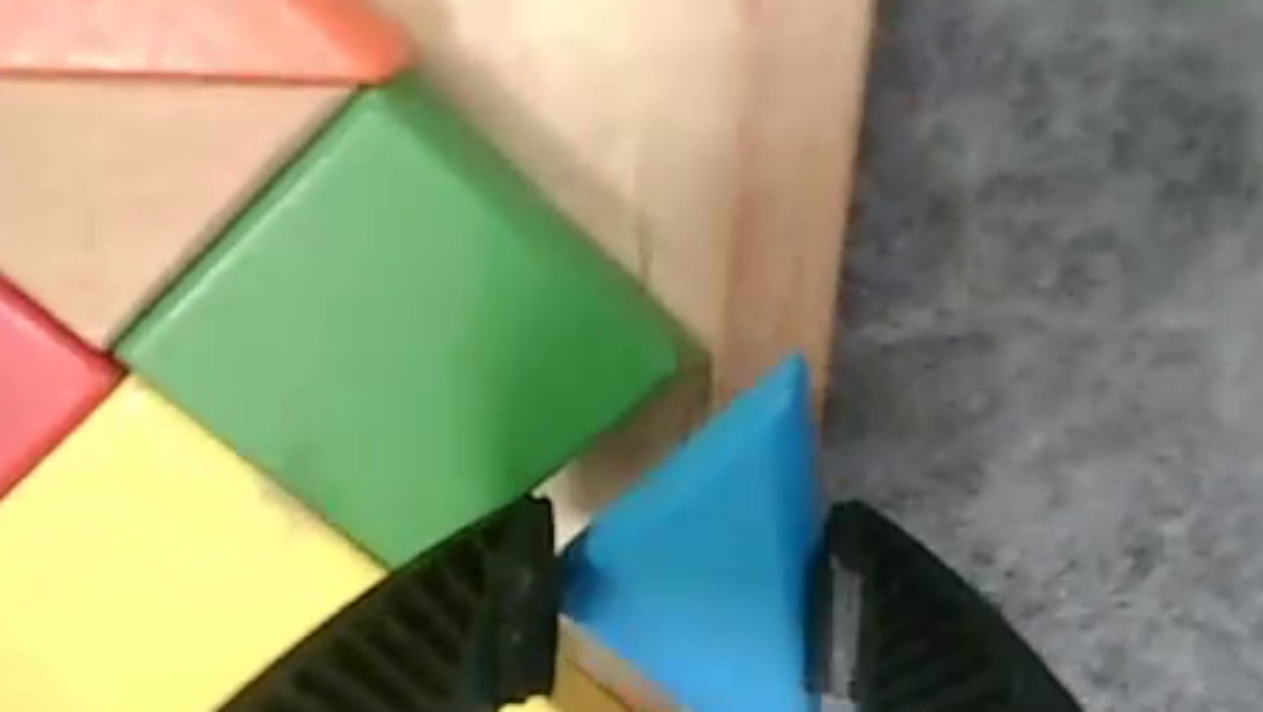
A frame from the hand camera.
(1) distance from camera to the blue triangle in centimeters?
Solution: 11.1 centimeters.
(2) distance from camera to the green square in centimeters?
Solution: 11.1 centimeters.
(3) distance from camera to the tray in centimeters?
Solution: 10.1 centimeters.
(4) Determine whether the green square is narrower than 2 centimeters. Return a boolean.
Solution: False
